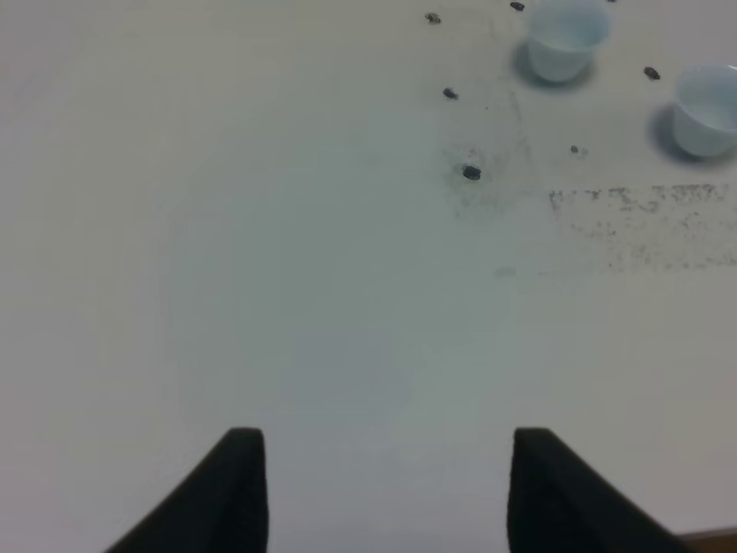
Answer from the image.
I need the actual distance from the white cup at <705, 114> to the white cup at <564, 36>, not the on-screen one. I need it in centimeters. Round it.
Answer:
10 cm
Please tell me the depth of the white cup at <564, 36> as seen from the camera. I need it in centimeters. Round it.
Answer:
47 cm
